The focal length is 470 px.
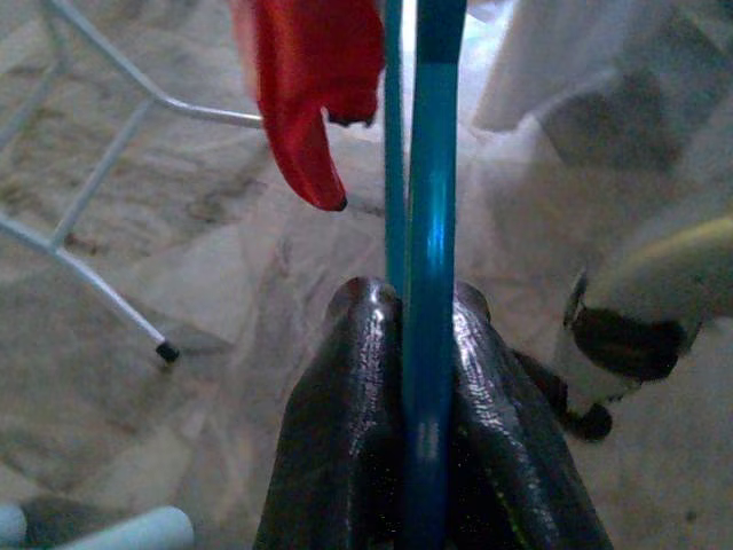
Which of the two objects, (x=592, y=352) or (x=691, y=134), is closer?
(x=592, y=352)

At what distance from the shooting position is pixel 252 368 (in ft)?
2.512

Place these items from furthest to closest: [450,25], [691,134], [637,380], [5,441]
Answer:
[691,134]
[5,441]
[637,380]
[450,25]

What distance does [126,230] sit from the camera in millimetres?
886

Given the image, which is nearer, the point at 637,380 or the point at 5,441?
the point at 637,380

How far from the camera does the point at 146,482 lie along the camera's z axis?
0.698 meters

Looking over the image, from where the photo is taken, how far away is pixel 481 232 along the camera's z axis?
845mm

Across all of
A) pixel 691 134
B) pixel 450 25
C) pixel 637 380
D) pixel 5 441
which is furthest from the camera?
pixel 691 134

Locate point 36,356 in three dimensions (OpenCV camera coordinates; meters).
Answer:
(-0.583, 0.143, 0.802)

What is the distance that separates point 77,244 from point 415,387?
1.000m

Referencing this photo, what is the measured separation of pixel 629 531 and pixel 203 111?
976mm

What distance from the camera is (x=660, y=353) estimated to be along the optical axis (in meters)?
0.350

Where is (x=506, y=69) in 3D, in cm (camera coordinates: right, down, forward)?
(22.1, -33.3, 74.6)

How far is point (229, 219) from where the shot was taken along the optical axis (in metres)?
0.884

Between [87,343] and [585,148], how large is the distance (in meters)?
0.995

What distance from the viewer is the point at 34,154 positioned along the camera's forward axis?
3.181 ft

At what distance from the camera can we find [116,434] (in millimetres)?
732

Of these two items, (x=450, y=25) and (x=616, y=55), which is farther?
(x=616, y=55)

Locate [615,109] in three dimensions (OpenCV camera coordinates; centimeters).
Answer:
(50.4, -34.0, 94.4)

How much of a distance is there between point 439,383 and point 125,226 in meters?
0.966

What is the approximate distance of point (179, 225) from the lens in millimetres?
885

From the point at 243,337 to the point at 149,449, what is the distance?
0.726ft

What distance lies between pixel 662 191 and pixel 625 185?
0.067 m
